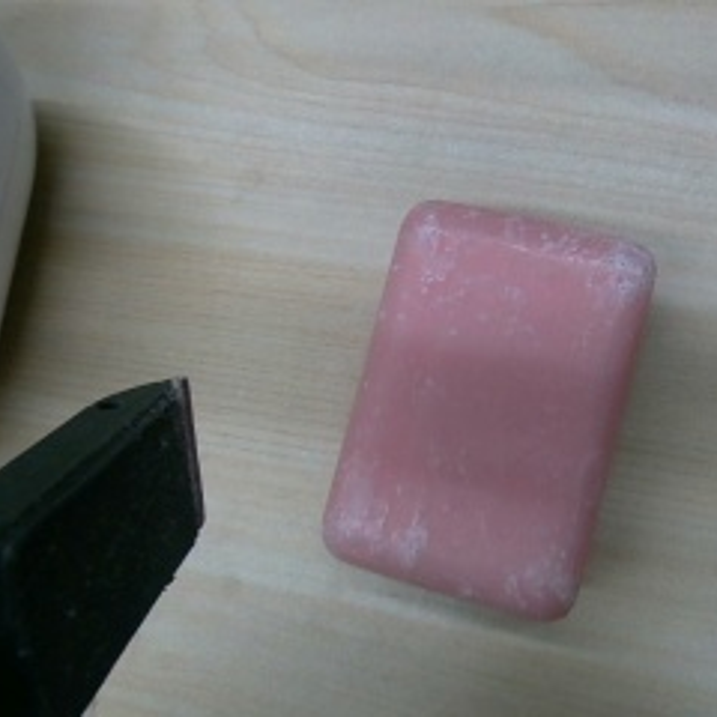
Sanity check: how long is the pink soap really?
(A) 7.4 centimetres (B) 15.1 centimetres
(A) 7.4 centimetres
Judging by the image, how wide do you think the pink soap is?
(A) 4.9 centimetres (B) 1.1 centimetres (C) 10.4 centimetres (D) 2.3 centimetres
(A) 4.9 centimetres
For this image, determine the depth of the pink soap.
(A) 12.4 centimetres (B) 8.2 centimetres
(A) 12.4 centimetres
